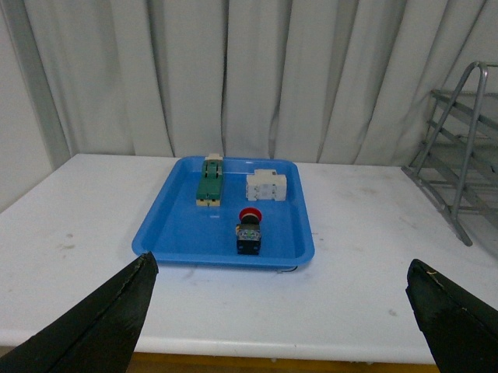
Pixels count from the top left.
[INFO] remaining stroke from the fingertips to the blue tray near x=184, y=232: 13.2in
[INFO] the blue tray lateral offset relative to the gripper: 4.6in to the left
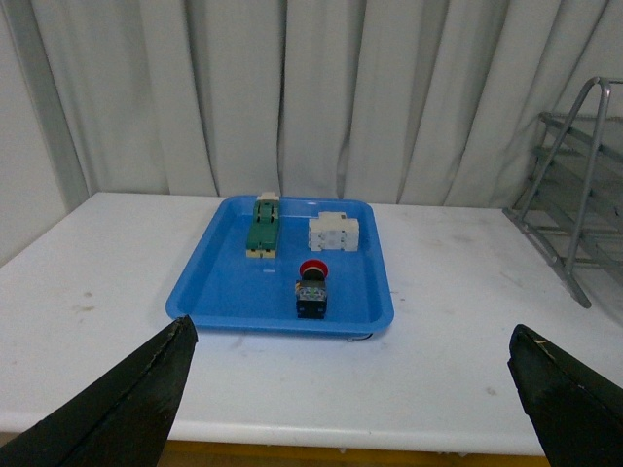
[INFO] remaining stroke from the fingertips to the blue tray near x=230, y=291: 13.2in
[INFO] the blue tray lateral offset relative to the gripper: 4.6in to the left
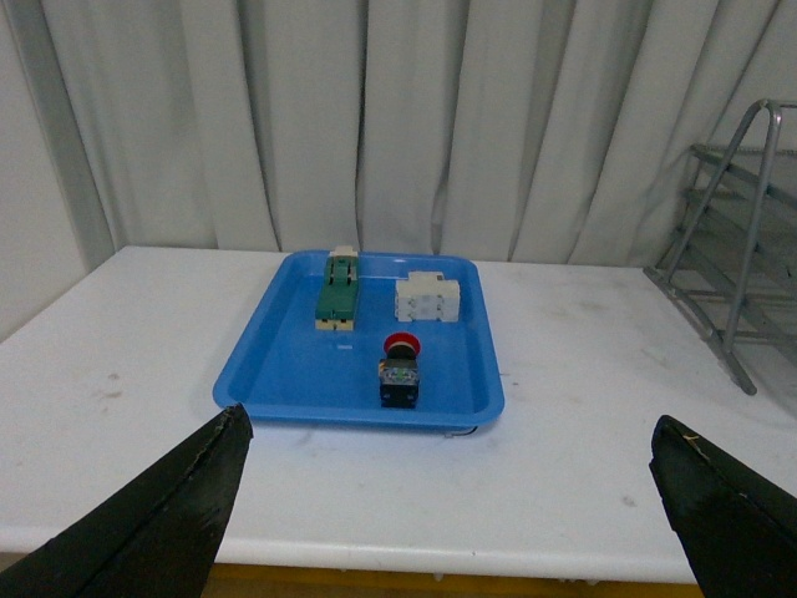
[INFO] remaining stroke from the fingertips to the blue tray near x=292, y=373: 13.2in
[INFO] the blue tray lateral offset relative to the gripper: 4.7in to the left
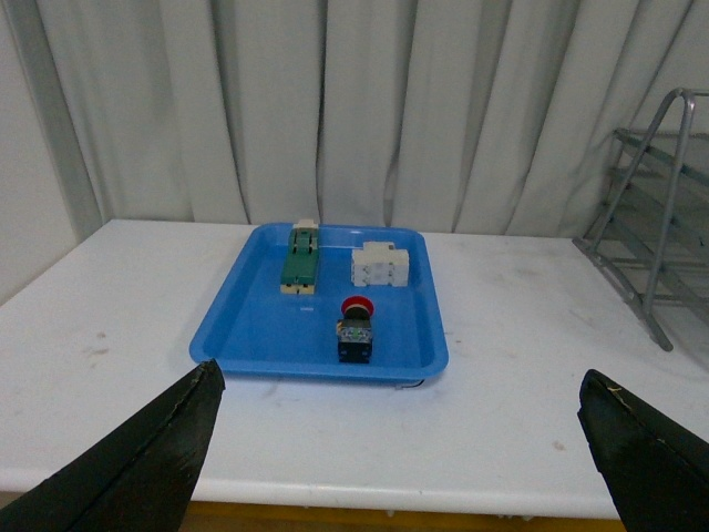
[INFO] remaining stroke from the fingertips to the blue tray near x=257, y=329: 13.4in
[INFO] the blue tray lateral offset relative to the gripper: 4.8in to the left
